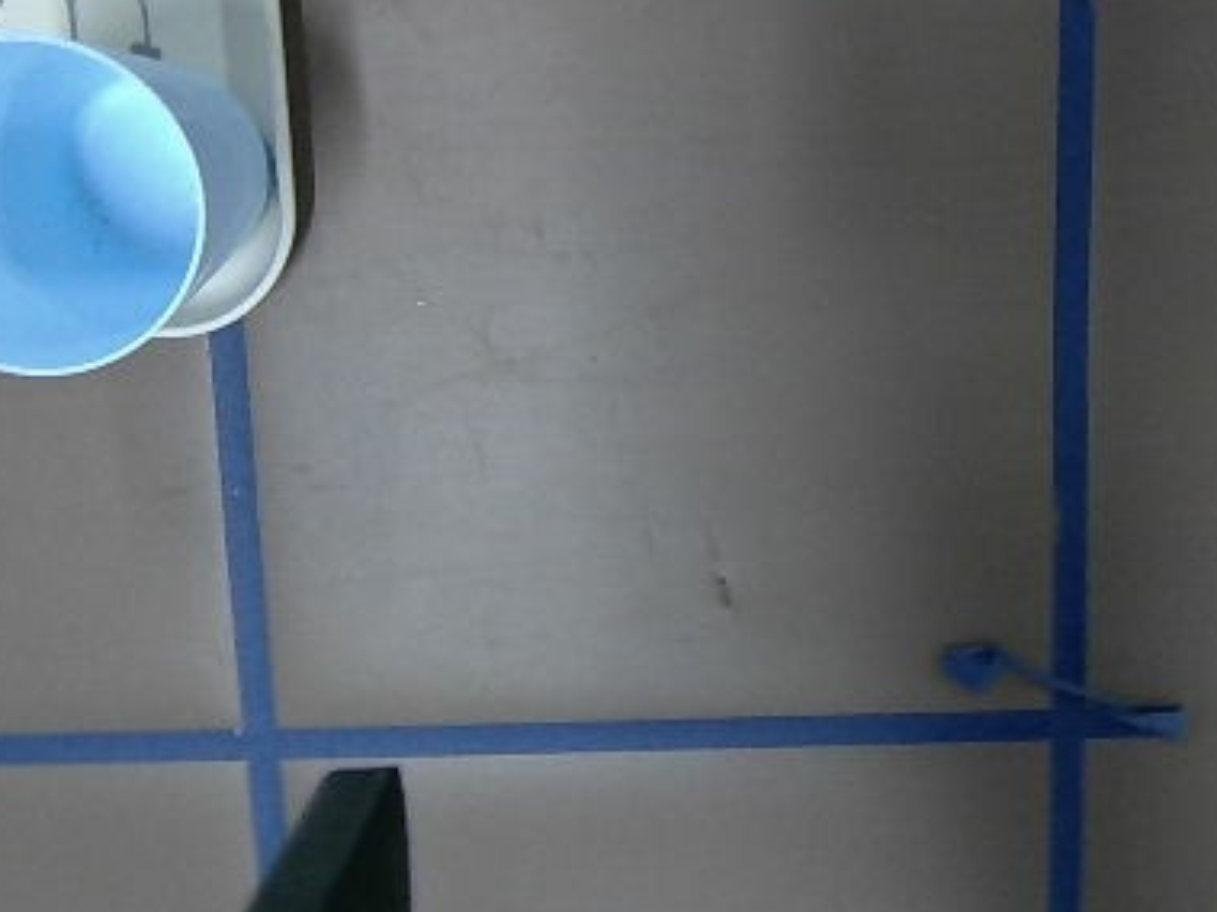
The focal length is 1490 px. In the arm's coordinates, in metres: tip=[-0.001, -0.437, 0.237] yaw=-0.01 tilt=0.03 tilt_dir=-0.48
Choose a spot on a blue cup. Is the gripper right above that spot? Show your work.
Blue cup: pixel (56, 187)
Spot straight below the gripper: (783, 342)
Offset right in the image ~ -0.195 m
Offset up in the image ~ 0.049 m
Image right, in the arm's axes = (cos(yaw), sin(yaw)) = (cos(-0.01), sin(-0.01)) = (1.000, -0.010)
Image up, in the arm's axes = (-sin(yaw), cos(yaw)) = (0.010, 1.000)
Move = offset right * image right + offset up * image up = -0.195 * (1.000, -0.010) + 0.049 * (0.010, 1.000) = (-0.195, 0.051) m
Goal = tip + move = (-0.001, -0.437) + (-0.195, 0.051) = (-0.196, -0.386) m
Length of the move = sqrt((-0.195)**2 + 0.051**2) = 0.202 m
Lined up (within 0.02 m)? 0.202 >= 0.02, so no
